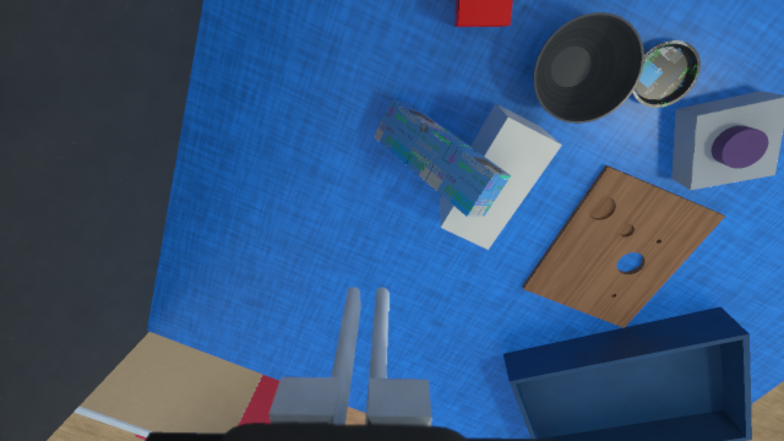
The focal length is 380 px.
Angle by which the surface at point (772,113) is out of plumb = 90 deg
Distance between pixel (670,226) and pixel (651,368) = 9.9 in
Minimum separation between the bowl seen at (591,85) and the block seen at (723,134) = 3.2 in
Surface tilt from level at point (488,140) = 89 deg
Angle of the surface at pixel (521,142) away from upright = 90 deg
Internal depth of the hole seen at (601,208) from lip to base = 0.2 in
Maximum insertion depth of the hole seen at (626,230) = 0.2 in
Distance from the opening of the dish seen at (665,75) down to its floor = 0.4 in
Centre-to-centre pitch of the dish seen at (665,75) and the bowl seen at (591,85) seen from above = 3.8 in
